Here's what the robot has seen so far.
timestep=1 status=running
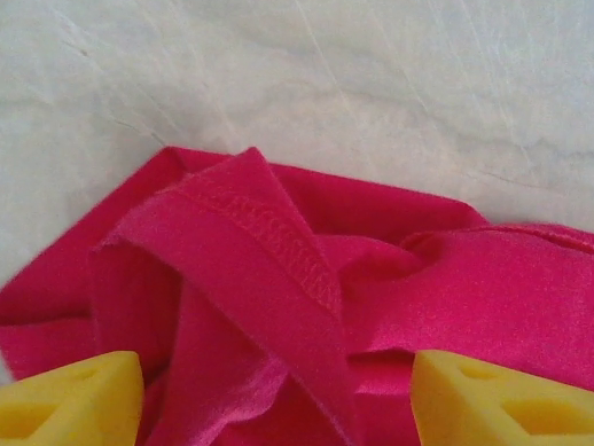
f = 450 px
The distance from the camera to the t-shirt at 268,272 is 9.9 cm.
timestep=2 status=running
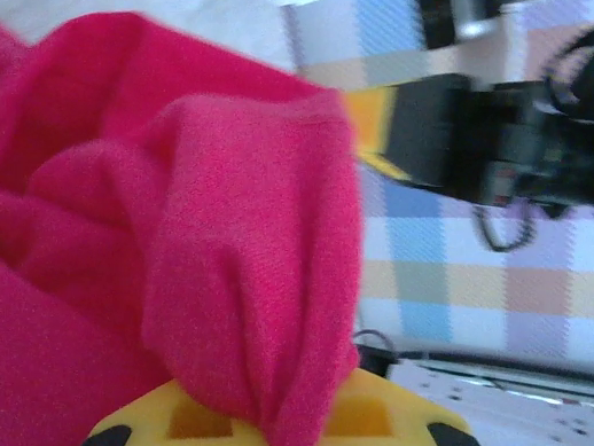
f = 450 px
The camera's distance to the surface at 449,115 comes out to 24.9 cm.
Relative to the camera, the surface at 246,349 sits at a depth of 6.6 cm.
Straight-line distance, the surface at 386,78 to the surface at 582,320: 47.9 cm.
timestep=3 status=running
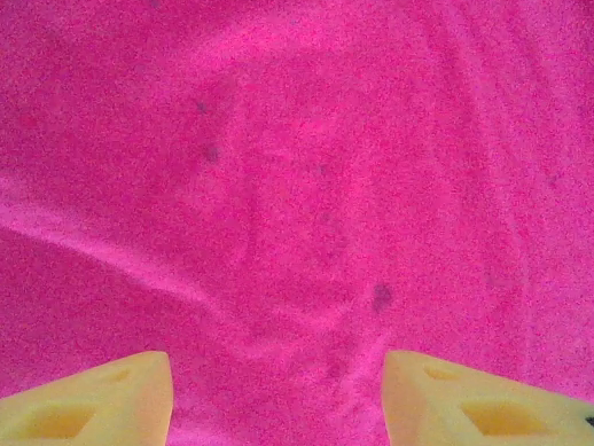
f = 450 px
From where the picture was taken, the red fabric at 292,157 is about 18.7 cm away.
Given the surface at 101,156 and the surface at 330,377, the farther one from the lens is the surface at 330,377.
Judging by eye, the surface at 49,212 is 15.0 cm from the camera.
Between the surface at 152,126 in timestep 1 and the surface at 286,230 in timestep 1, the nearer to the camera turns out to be the surface at 286,230 in timestep 1.
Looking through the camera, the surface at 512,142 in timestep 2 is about 22.9 cm away.
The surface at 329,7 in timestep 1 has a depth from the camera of 14.4 cm.
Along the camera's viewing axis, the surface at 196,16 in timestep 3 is 15.8 cm out.
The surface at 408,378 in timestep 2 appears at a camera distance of 48.6 cm.
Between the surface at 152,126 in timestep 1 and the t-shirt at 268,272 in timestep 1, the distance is 6.6 cm.
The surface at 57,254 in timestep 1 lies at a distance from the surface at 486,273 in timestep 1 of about 12.8 cm.
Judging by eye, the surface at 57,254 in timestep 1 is 13.2 cm from the camera.
